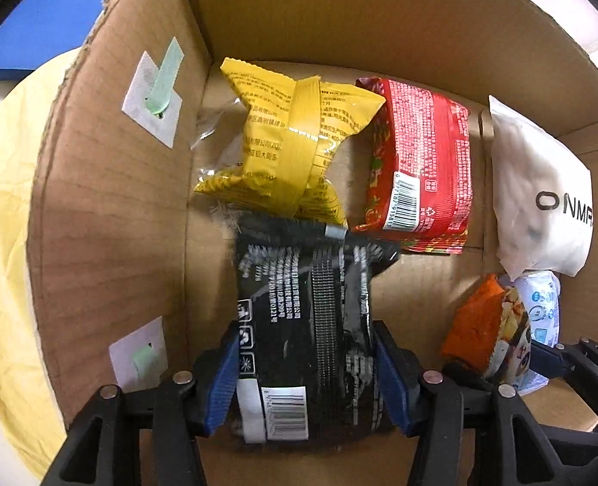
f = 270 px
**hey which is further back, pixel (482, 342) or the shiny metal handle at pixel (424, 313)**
no shiny metal handle in this image

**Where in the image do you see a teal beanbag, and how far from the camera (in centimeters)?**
no teal beanbag in view

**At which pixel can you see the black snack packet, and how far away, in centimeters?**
(308, 329), 9.9 cm

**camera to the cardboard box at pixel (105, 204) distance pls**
approximately 7.6 cm

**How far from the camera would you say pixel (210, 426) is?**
approximately 5.9 cm

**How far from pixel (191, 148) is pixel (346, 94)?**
approximately 9.1 cm

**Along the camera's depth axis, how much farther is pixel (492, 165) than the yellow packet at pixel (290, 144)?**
approximately 5.2 cm

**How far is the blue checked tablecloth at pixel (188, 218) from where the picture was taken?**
blue checked tablecloth not found

